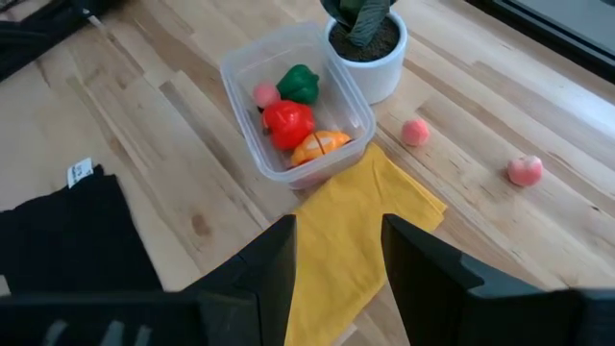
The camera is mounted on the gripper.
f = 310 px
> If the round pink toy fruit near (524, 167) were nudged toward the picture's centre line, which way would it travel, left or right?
Left
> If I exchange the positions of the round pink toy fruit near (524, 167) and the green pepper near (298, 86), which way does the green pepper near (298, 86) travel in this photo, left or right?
Right
